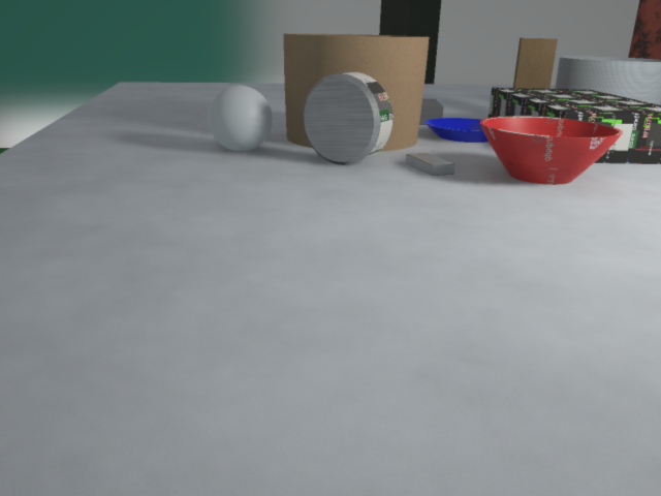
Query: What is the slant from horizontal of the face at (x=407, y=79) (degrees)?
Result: about 88°
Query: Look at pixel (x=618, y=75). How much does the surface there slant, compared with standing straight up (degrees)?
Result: about 1°
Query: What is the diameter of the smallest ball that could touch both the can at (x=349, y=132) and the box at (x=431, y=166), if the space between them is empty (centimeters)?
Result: about 3 centimeters
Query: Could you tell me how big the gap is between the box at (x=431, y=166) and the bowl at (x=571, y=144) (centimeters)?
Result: about 4 centimeters
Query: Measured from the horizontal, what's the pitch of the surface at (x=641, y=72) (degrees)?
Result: about 89°
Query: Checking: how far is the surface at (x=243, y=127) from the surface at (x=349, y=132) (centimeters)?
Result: about 11 centimeters
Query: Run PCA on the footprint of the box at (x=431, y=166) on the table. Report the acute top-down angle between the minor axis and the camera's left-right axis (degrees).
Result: about 21°
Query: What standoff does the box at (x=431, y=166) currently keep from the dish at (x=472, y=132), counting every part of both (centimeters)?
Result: about 11 centimeters
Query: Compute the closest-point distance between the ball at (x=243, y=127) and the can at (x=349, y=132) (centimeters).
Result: about 4 centimeters
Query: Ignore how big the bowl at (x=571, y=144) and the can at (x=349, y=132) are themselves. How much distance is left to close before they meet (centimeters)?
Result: about 8 centimeters
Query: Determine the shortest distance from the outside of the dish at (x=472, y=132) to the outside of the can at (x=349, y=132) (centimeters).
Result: about 15 centimeters
